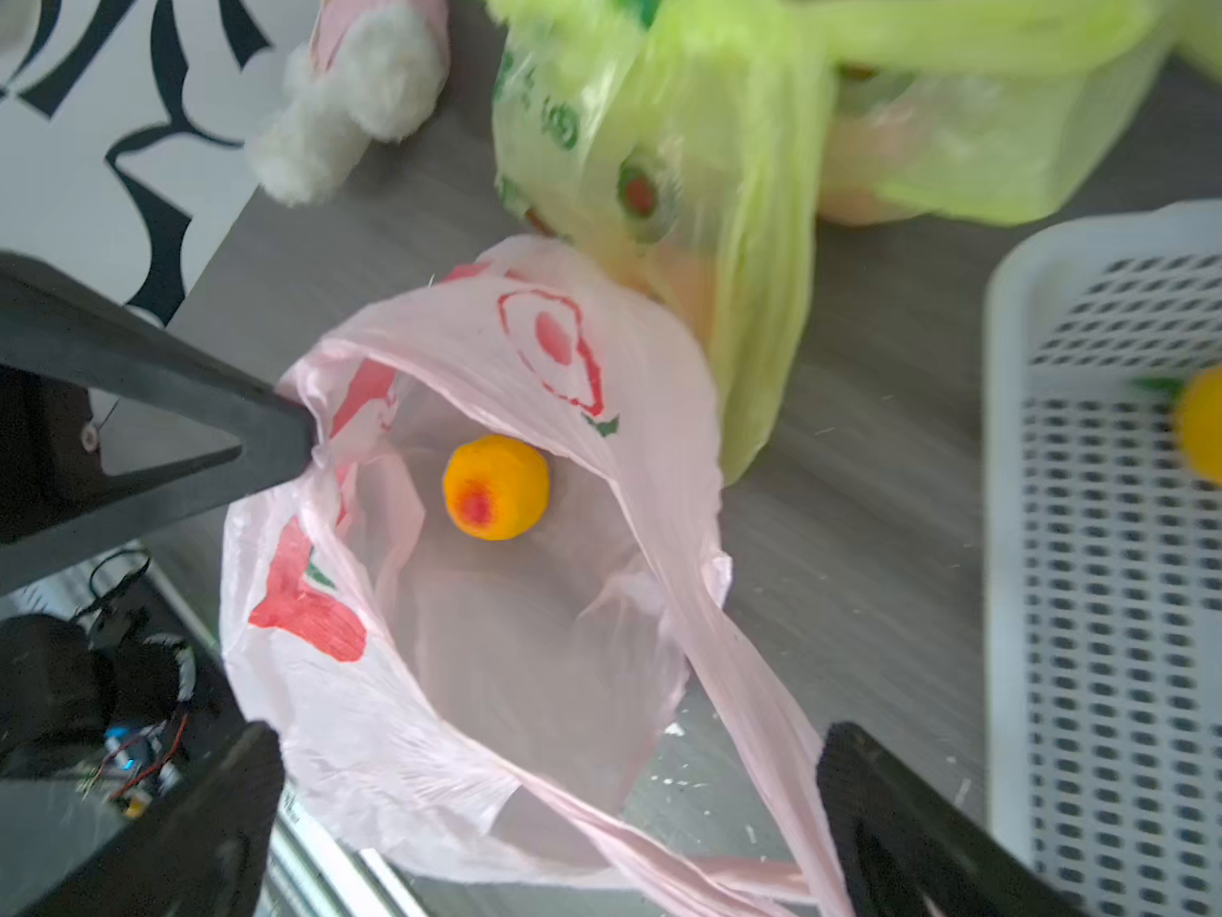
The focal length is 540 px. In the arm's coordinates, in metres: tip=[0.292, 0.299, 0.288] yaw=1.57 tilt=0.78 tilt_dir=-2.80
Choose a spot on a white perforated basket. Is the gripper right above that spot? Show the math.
White perforated basket: at (1163, 622)
Spot straight below the gripper: (705, 638)
Gap right in the picture ≈ 0.228 m
Gap up in the picture ≈ 0.014 m
Picture right, in the arm's axes = (cos(yaw), sin(yaw)) = (cos(1.57), sin(1.57)) = (0.001, 1.000)
Picture up, in the arm's axes = (-sin(yaw), cos(yaw)) = (-1.000, 0.001)
Move = gap right × picture right + gap up × picture up = 0.228 × (0.001, 1.000) + 0.014 × (-1.000, 0.001) = (-0.014, 0.228) m
Target = tip + move = (0.292, 0.299) + (-0.014, 0.228) = (0.278, 0.527) m
Distance to move = √((-0.014)² + 0.228²) = 0.228 m
Lined up (within 0.02 m)? 0.228 ≥ 0.02, so no
